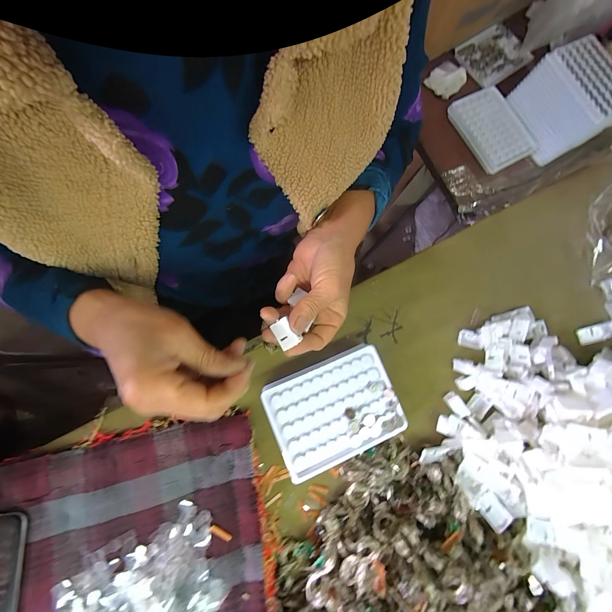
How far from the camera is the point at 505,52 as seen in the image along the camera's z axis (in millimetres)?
478

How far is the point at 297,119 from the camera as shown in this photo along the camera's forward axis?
8.94 inches

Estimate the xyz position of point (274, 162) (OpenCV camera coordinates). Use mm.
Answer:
(-27, -126, 239)

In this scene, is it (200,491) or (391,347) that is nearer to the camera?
(200,491)

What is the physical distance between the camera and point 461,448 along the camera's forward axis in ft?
0.950

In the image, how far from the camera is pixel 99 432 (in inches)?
10.95

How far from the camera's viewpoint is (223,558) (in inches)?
10.12

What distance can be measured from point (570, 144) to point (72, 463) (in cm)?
76.2

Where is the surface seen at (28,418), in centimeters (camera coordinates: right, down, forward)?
(-89.3, 36.3, 87.2)

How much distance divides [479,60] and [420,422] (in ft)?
1.993

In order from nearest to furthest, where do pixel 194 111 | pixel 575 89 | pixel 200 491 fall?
pixel 194 111 → pixel 200 491 → pixel 575 89

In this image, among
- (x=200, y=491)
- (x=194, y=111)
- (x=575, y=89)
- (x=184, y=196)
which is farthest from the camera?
(x=575, y=89)

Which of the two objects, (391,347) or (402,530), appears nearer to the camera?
(402,530)

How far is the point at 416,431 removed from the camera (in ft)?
1.026

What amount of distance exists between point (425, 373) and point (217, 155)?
12.59 inches

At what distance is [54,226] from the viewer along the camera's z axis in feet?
0.715

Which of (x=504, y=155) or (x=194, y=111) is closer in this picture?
(x=194, y=111)

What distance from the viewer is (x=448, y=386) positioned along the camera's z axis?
32.8cm

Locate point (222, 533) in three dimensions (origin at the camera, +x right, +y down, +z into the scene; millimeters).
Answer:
(-81, 219, 262)

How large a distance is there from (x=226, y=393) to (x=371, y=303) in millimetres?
209

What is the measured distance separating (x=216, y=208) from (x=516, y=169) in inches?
19.08

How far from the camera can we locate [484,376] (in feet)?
1.010

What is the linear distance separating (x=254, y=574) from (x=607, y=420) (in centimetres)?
38.3
